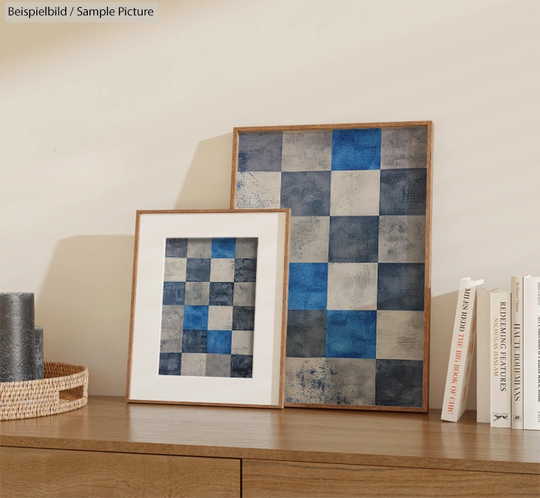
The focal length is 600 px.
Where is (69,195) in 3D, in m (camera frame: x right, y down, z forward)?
(-0.52, -0.14, 1.54)

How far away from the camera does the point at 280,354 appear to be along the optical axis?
1300mm

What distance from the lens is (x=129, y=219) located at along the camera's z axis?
1508mm

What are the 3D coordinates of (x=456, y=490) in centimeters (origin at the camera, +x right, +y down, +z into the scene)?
(27, 36, 88)

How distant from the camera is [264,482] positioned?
3.03ft

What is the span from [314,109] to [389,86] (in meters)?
0.18

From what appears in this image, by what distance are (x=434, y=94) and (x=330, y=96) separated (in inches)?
9.5

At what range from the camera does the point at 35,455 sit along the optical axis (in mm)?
983

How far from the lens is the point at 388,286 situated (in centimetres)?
133

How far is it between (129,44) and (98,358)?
31.7 inches

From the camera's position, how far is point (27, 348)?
4.04ft

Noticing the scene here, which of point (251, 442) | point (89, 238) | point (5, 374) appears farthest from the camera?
point (89, 238)

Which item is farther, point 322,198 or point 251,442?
point 322,198

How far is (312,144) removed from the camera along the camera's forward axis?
1406mm

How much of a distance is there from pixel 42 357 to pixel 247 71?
83 cm

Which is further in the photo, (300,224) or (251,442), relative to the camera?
(300,224)

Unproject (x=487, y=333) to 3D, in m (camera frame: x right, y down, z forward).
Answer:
(0.42, 0.17, 1.17)

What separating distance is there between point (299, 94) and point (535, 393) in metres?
0.84

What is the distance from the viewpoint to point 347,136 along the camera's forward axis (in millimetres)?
1392

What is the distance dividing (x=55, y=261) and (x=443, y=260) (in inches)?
37.9

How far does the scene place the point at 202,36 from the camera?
1.50 metres

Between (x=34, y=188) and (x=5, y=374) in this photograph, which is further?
(x=34, y=188)

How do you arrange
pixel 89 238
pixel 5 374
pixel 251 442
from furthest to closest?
1. pixel 89 238
2. pixel 5 374
3. pixel 251 442
